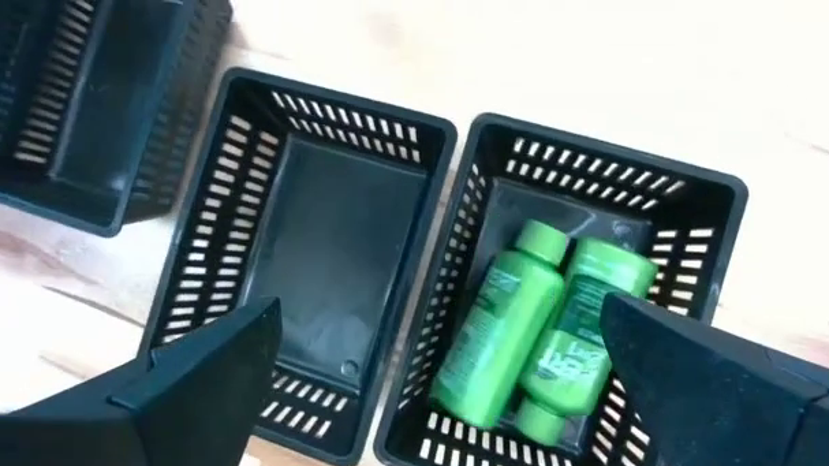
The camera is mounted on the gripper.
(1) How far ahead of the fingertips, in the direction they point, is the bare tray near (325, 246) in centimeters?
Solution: 13.5 cm.
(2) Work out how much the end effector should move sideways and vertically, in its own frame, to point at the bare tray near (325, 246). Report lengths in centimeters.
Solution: Aligning the claw with the bare tray near (325, 246) in the end effector's frame takes 5.7 cm to the left and 3.2 cm down.
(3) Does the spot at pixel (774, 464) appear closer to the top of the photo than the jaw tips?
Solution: No.
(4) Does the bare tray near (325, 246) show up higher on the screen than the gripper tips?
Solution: Yes.
